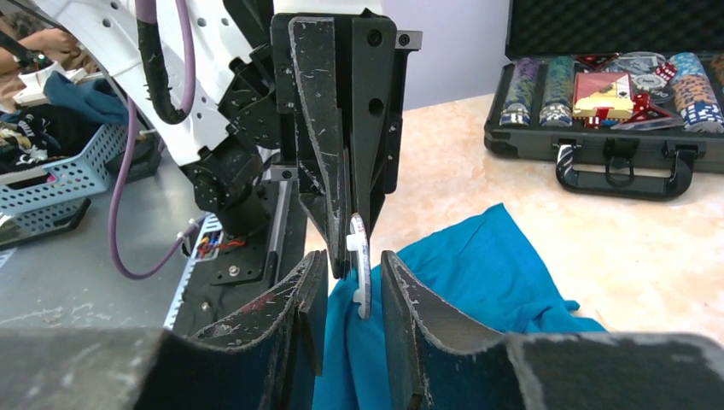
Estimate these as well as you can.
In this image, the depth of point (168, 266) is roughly 0.512 metres.
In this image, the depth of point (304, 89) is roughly 0.171 metres.
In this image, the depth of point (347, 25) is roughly 0.174 metres.
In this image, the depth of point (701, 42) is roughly 0.526 metres.
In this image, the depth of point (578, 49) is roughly 0.588 metres.
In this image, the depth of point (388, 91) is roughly 0.178 metres.
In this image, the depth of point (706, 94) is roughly 0.444 metres.
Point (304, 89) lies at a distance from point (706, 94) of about 0.529 metres.
